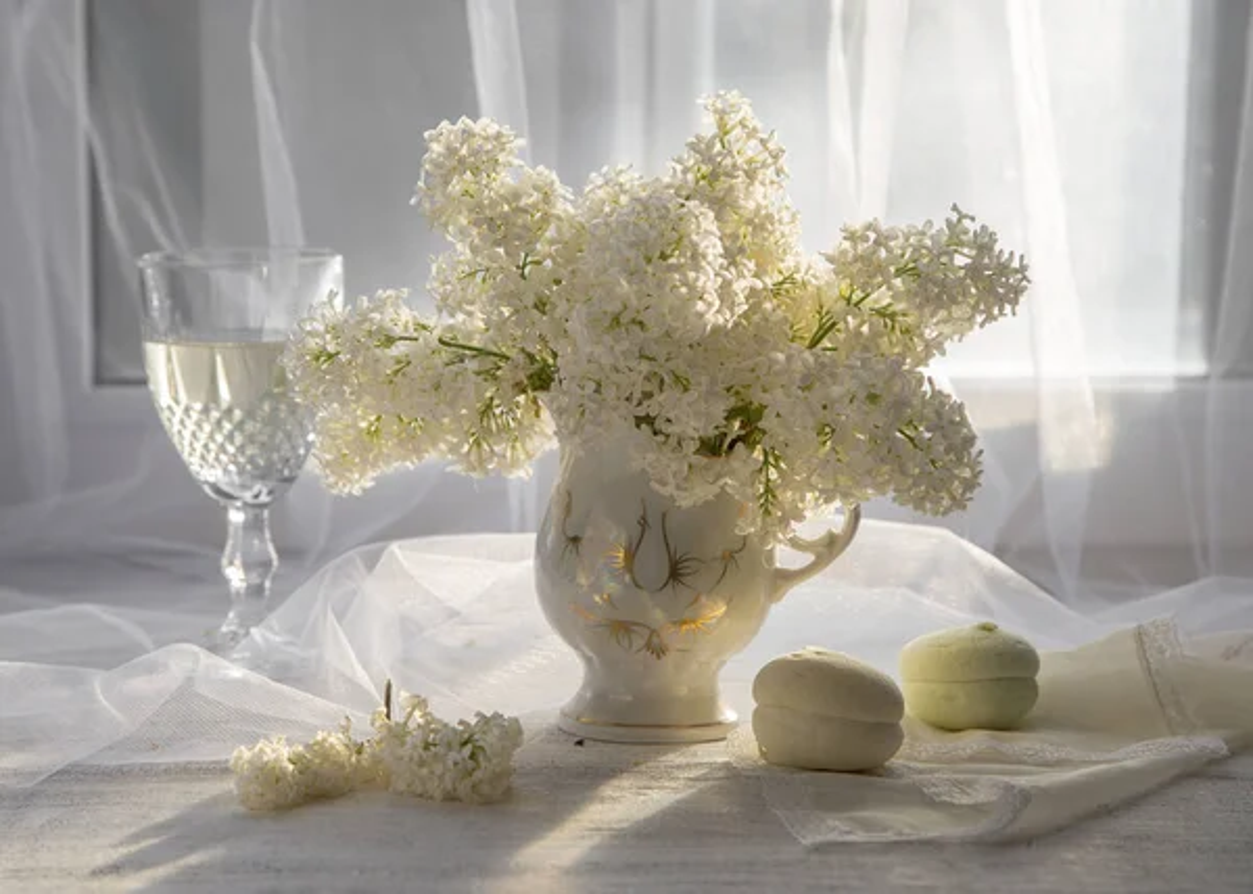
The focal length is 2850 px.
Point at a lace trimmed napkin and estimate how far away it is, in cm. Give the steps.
Pixel: (1041, 763)
Opposite edges: (786, 821), (1249, 684)
Size in the image = √((1249 − 786)² + (821 − 684)²) = 483 px
Real size ≈ 17.3 cm
Depth = focal length × real size ÷ size in the image = 2850 × 17.3 ÷ 483 = 102.1 cm
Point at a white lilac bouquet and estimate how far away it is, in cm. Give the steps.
Pixel: (665, 333)
Opposite edges: (308, 320), (1003, 314)
Size in the image = √((1003 − 308)² + (320 − 314)²) = 695 px
Real size ≈ 24.3 cm
Depth = focal length × real size ÷ size in the image = 2850 × 24.3 ÷ 695 = 99.6 cm
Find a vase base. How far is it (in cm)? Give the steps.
Pixel: (648, 732)
Opposite edges: (558, 727), (729, 734)
Size in the image = √((729 − 558)² + (734 − 727)²) = 171 px
Real size ≈ 6.3 cm
Depth = focal length × real size ÷ size in the image = 2850 × 6.3 ÷ 171 = 105.0 cm
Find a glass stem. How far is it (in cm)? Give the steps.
Pixel: (247, 569)
Opposite edges: (237, 642), (251, 506)
Size in the image = √((251 − 237)² + (642 − 506)²) = 137 px
Real size ≈ 6.0 cm
Depth = focal length × real size ÷ size in the image = 2850 × 6.0 ÷ 137 = 124.8 cm
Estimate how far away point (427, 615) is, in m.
1.226
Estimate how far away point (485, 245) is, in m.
1.000
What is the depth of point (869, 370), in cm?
96.0
